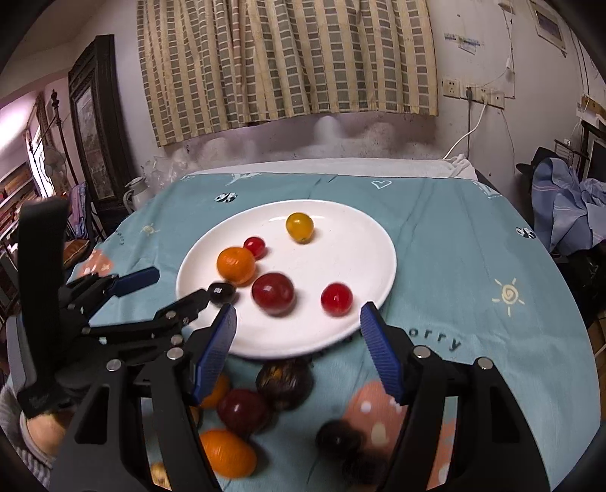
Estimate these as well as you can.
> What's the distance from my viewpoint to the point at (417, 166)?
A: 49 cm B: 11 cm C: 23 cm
A
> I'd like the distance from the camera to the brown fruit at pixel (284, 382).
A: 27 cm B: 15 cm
B
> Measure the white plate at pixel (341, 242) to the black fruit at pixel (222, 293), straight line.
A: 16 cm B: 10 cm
A
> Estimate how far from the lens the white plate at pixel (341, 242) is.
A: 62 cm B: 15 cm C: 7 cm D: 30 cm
D
